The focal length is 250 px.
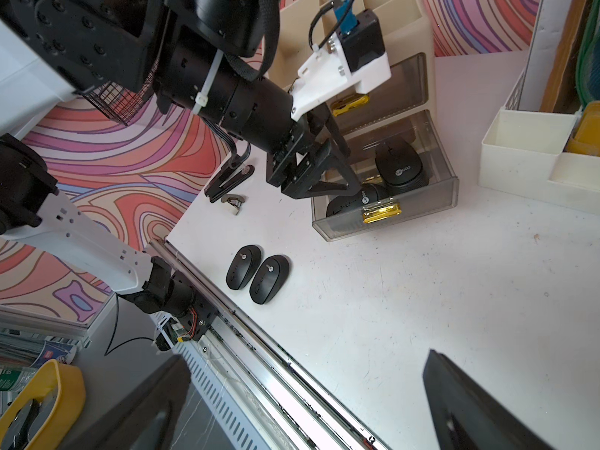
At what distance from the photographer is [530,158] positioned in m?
0.33

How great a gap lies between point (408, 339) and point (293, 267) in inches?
9.29

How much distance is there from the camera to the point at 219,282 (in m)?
0.58

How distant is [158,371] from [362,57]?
0.784 ft

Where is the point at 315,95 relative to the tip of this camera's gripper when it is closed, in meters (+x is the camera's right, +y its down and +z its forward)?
(0.010, -0.162, 0.136)

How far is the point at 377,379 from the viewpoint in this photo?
0.35 metres

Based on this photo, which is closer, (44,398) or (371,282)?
(371,282)

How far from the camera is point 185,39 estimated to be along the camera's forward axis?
193mm

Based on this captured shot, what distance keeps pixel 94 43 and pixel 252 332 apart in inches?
17.23

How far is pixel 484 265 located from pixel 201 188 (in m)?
0.80

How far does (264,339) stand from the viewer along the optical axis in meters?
0.47

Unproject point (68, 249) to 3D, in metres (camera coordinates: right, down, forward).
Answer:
(-0.332, 0.033, 0.376)

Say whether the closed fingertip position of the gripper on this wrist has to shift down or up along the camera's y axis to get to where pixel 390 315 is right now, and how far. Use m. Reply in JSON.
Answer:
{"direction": "down", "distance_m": 0.080}

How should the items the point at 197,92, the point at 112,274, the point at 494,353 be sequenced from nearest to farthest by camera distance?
the point at 197,92
the point at 494,353
the point at 112,274

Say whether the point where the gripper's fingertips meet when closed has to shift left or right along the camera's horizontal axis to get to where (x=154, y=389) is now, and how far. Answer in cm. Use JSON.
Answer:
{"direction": "left", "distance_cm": 4.9}

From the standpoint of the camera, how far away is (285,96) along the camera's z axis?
0.791 ft

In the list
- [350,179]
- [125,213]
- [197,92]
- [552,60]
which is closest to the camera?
[197,92]

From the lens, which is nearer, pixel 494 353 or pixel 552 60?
pixel 494 353

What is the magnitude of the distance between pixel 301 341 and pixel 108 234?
14.18 inches

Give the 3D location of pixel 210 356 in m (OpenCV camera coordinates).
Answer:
(-0.171, 0.236, 0.494)

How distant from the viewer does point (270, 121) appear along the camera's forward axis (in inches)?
9.31

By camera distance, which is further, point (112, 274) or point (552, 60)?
point (112, 274)

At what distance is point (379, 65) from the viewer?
0.22 metres

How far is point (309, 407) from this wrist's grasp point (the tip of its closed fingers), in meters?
0.35

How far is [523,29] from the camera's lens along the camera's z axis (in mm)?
489

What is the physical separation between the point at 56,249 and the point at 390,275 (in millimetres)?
496

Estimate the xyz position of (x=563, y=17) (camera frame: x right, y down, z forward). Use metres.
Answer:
(0.329, -0.242, 0.300)
